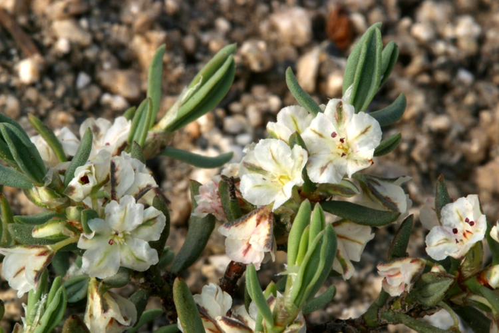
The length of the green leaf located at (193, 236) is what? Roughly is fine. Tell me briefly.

1 cm or so.

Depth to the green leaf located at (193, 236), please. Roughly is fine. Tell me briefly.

Roughly 9 cm from the viewpoint.

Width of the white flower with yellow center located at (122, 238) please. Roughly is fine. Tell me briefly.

1 cm wide.

